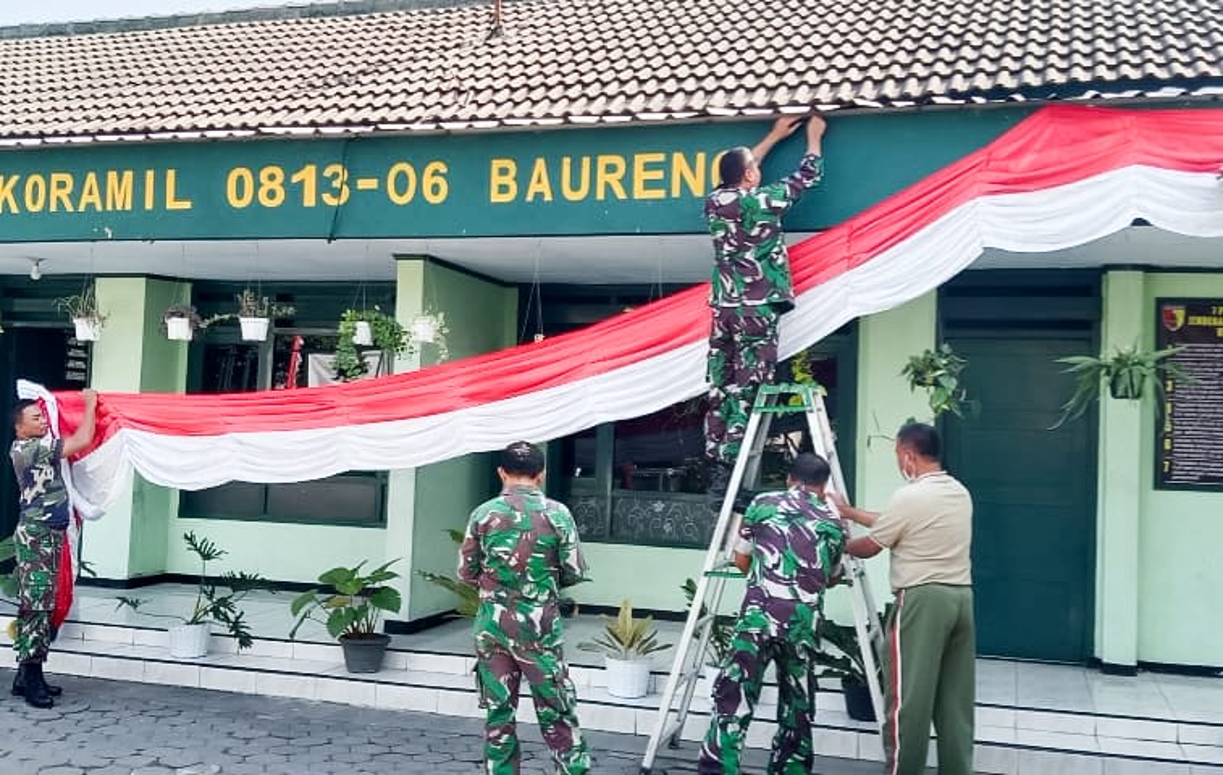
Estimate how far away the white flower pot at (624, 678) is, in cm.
679.3
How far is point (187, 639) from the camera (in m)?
7.64
